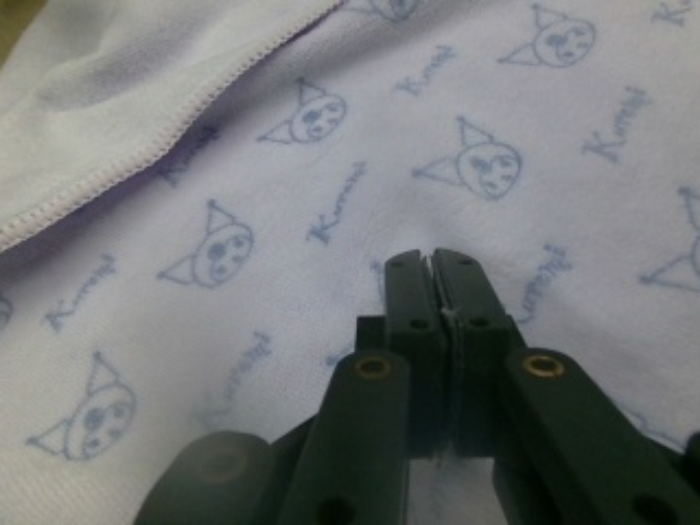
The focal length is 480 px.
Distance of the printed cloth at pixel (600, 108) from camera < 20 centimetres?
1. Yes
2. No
1. Yes
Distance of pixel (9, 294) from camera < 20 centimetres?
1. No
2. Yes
2. Yes
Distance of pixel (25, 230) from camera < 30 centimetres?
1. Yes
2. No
1. Yes
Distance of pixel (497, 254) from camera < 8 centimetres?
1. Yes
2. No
2. No
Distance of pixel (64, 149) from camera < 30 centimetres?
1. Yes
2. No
1. Yes
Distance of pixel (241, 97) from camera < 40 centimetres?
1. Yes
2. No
1. Yes
